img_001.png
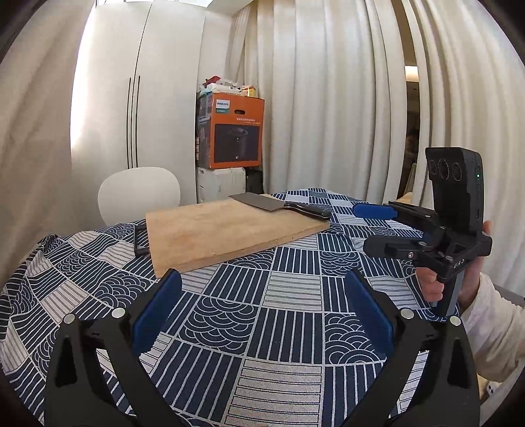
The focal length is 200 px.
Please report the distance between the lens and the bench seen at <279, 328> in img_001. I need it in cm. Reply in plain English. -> Its depth is about 18.3 centimetres.
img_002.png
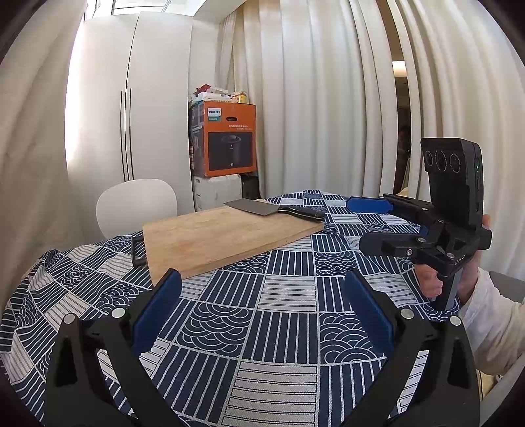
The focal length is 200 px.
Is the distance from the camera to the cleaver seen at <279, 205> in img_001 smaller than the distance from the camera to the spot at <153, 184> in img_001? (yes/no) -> yes
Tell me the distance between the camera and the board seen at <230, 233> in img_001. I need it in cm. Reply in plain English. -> The depth is 35.2 centimetres.
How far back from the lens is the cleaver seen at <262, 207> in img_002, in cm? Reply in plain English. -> Depth: 50.9 centimetres.
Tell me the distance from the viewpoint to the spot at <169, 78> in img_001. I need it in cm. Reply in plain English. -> About 106.1 centimetres from the camera.
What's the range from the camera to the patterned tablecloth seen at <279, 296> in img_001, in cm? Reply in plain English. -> Maybe 23.1 centimetres.
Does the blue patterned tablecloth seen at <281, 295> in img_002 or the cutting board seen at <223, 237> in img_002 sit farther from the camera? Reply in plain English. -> The cutting board is the farther one.
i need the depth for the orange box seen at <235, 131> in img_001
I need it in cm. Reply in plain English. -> It's about 127.5 centimetres away.
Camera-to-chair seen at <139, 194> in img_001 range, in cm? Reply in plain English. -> The camera is 73.9 centimetres from the chair seen at <139, 194> in img_001.
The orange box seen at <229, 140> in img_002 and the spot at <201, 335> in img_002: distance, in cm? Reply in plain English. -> The distance is about 129.9 centimetres.
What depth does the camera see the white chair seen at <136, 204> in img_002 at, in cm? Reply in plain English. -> About 74.3 centimetres.
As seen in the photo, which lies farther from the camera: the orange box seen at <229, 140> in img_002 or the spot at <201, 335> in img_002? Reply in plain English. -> I'd go with the orange box seen at <229, 140> in img_002.
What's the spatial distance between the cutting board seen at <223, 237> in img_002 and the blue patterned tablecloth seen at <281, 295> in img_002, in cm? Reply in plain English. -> They're about 17.3 centimetres apart.
